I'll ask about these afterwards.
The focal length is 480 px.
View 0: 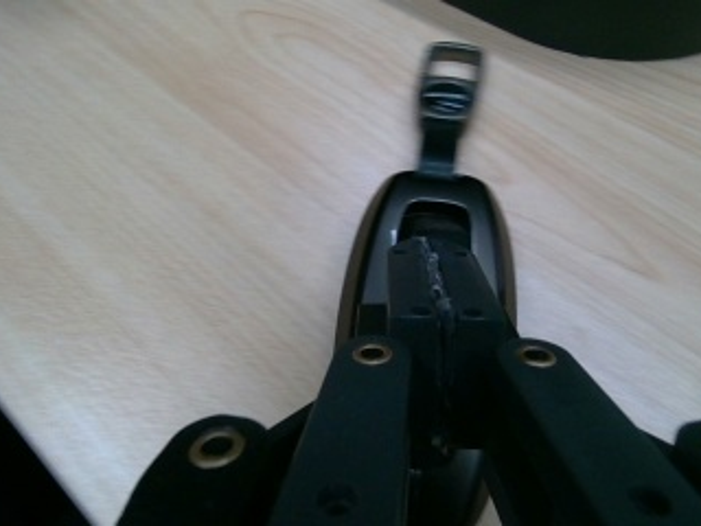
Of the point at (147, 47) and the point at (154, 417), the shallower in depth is the point at (154, 417).
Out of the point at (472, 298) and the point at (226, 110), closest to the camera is the point at (472, 298).
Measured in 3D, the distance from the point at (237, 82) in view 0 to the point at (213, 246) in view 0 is 6.8 centimetres.
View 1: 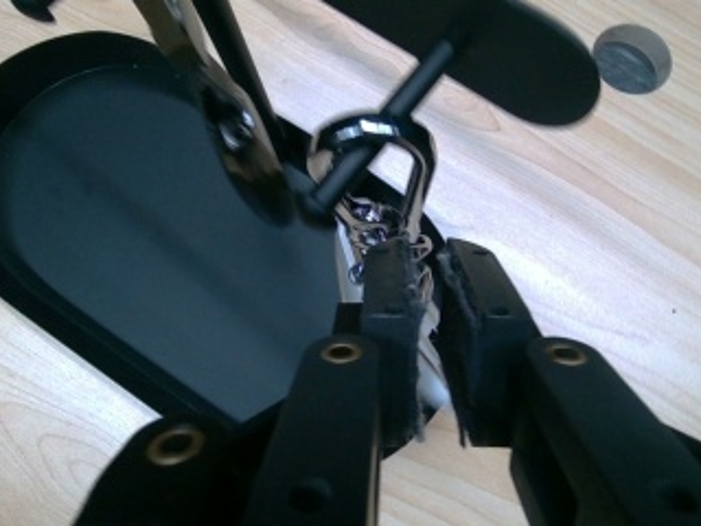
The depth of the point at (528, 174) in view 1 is 27.3 centimetres.
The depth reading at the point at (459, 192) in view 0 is 11.7 centimetres.
